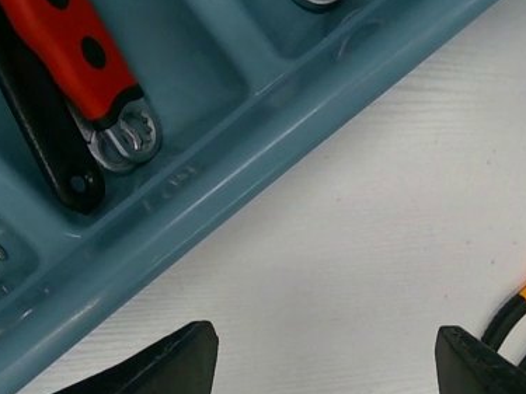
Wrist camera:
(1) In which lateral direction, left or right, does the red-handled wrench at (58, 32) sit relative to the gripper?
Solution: Left
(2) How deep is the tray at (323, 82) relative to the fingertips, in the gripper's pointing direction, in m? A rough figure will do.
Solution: 0.11 m
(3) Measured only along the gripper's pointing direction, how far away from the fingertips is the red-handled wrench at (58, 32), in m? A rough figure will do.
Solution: 0.14 m
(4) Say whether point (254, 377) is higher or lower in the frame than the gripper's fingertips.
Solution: Lower
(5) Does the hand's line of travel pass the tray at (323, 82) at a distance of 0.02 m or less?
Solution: Yes
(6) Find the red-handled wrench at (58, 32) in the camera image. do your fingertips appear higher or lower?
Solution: Lower
